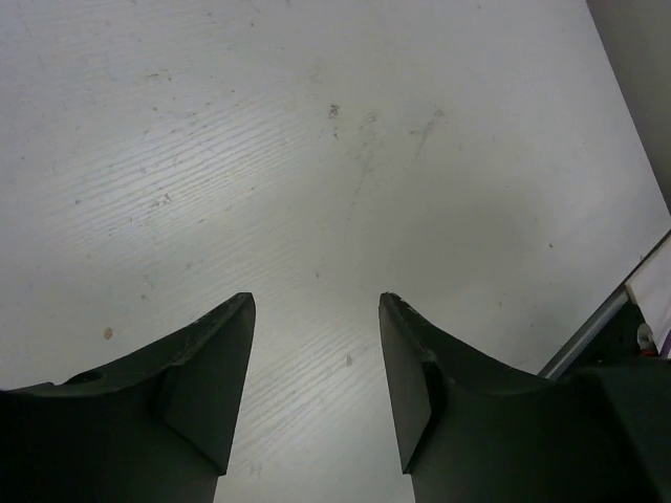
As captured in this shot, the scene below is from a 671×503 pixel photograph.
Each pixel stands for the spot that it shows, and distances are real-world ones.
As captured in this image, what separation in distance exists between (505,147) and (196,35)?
26.9 cm

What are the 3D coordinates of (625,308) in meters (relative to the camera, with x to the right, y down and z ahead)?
(0.304, 0.052, 0.413)

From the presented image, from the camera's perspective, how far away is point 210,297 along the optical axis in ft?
0.77

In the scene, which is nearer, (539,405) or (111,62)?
(539,405)

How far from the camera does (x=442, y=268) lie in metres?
0.32

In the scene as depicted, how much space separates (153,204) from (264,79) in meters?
0.11

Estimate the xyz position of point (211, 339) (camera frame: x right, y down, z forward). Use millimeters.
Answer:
(-29, 20, 102)

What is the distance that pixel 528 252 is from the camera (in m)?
0.36

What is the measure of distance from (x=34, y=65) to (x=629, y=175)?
547 millimetres

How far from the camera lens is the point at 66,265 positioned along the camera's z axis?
20.3cm

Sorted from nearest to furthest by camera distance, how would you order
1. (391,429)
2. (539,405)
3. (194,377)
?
(539,405)
(194,377)
(391,429)

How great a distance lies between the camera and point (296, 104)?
272 millimetres

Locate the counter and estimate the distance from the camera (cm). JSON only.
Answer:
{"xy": [316, 127], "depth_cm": 27.7}

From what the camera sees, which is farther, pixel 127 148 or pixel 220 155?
pixel 220 155

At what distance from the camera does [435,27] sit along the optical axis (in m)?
0.34

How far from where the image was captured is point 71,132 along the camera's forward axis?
210 millimetres

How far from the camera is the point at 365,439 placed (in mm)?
271

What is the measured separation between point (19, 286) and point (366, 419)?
0.21 meters
